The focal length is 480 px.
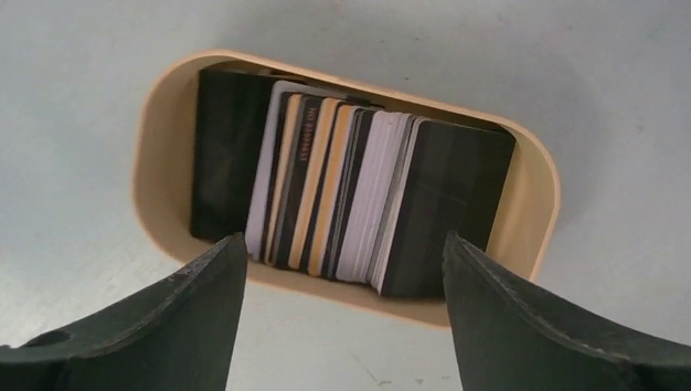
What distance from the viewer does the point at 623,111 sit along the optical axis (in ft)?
0.78

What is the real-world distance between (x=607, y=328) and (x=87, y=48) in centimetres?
26.0

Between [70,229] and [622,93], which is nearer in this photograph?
[622,93]

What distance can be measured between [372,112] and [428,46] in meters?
0.05

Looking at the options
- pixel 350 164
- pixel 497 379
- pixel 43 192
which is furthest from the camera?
pixel 43 192

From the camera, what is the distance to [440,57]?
0.769 ft

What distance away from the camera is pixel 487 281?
103 millimetres

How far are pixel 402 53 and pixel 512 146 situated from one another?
70 mm

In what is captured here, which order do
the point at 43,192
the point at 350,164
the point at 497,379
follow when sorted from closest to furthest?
the point at 497,379 < the point at 350,164 < the point at 43,192

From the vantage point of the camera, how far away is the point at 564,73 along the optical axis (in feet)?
0.77

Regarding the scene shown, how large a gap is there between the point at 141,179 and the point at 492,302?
0.566 ft

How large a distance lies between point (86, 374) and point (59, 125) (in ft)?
0.79

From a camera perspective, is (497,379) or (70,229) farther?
(70,229)

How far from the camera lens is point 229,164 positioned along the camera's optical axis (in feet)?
0.76

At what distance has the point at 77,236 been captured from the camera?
26.7cm

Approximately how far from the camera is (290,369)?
280mm

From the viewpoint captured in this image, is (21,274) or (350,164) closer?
(350,164)

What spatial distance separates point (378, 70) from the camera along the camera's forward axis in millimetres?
237

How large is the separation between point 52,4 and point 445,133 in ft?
0.68

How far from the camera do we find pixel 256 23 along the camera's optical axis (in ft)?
0.77

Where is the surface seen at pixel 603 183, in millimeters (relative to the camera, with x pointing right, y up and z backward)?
(134, 6, -245)

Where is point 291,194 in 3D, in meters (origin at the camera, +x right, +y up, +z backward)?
(-0.025, 0.000, -0.226)

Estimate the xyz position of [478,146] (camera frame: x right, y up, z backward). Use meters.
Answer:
(0.061, 0.023, -0.217)
